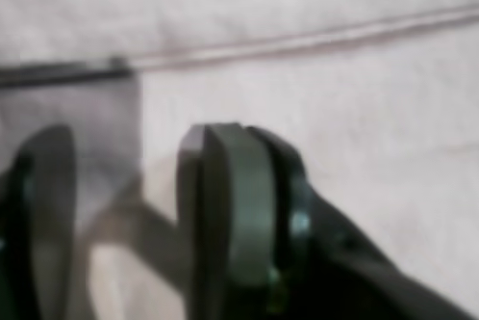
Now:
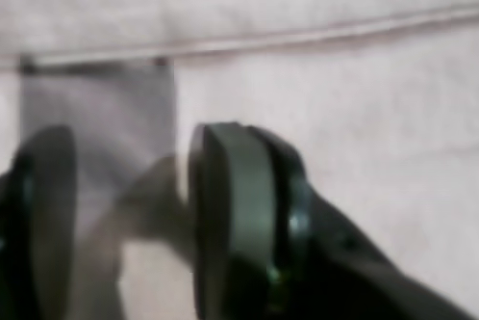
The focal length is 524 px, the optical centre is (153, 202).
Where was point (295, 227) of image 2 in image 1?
on the gripper
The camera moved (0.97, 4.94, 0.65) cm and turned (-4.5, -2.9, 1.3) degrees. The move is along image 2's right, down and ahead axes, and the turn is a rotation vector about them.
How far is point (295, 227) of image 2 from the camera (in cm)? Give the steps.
In image 1: it moves with the camera, so can't triangulate
Estimated depth: about 8.3 cm
